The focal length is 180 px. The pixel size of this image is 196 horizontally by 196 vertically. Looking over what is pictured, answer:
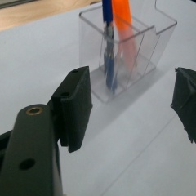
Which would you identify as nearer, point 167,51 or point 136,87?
point 136,87

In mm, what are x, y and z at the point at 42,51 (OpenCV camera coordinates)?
(-89, -76, 298)

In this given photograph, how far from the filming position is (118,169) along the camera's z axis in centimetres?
19.3

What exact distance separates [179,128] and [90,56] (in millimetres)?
151

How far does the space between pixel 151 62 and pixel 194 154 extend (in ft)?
0.468

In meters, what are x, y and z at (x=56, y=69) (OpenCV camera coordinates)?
(-0.061, -0.044, 0.278)

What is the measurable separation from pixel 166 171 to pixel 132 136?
0.055 m

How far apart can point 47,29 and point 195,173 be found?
0.325 meters

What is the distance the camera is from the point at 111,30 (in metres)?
0.206

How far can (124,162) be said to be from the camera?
0.650ft

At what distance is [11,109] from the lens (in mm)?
230

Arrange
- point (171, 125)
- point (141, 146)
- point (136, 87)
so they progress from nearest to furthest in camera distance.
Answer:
point (141, 146)
point (171, 125)
point (136, 87)

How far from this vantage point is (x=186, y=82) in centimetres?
9.5

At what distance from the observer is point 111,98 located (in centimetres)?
24.9

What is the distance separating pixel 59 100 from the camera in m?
0.083

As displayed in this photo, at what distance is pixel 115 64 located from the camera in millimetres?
191

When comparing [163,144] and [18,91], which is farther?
[18,91]
